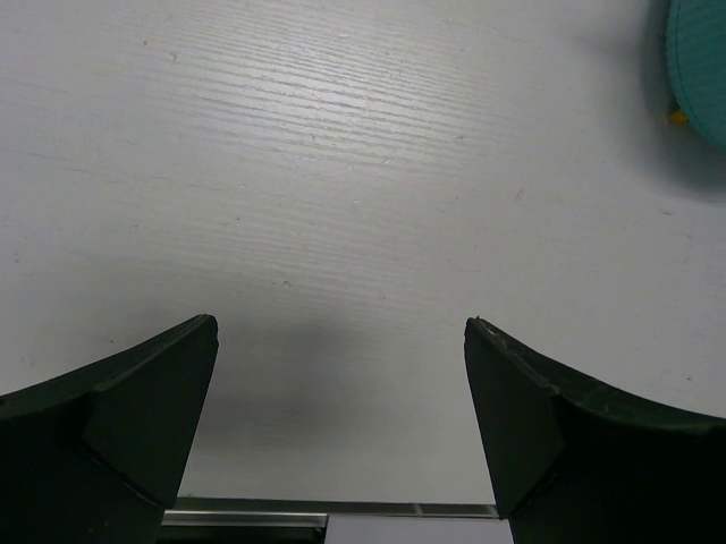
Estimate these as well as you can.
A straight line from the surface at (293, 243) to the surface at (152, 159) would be 0.081 m long.
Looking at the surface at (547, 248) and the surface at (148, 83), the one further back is the surface at (547, 248).
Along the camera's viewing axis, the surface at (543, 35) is 0.242 m out.
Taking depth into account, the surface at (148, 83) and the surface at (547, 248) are 0.235 m apart.
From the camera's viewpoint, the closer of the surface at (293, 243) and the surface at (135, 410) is the surface at (135, 410).
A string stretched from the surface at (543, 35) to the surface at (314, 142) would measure 0.140 m.
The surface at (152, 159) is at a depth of 0.220 m.
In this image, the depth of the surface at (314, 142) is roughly 0.232 m.
